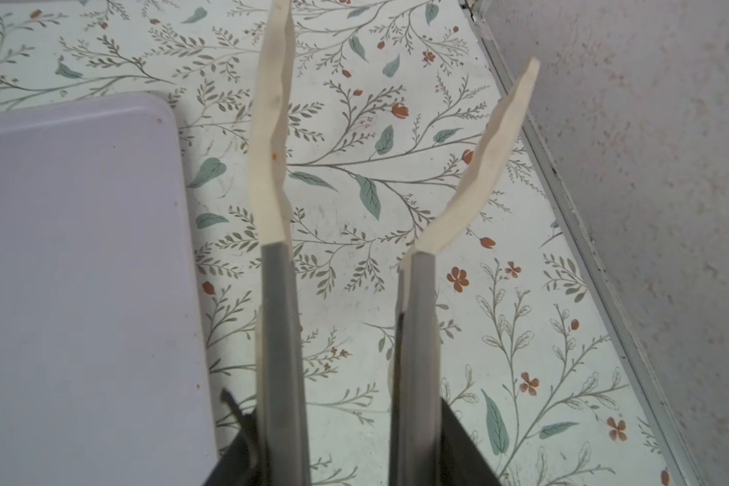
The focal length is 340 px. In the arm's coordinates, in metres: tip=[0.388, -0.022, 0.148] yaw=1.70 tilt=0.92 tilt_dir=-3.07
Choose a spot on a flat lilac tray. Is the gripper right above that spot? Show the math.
Flat lilac tray: pixel (31, 295)
Going straight down, the gripper lands at: (335, 405)
Offset right in the image ≈ -0.198 m
Offset up in the image ≈ 0.060 m
Image right, in the arm's axes = (cos(yaw), sin(yaw)) = (cos(1.70), sin(1.70)) = (-0.129, 0.992)
Image up, in the arm's axes = (-sin(yaw), cos(yaw)) = (-0.992, -0.129)
Move = offset right × image right + offset up × image up = -0.198 × (-0.129, 0.992) + 0.060 × (-0.992, -0.129) = (-0.034, -0.204) m
Target = tip + move = (0.388, -0.022) + (-0.034, -0.204) = (0.354, -0.226) m
Length of the move = √((-0.034)² + (-0.204)²) = 0.207 m
Lined up (within 0.02 m)? 0.207 ≥ 0.02, so no
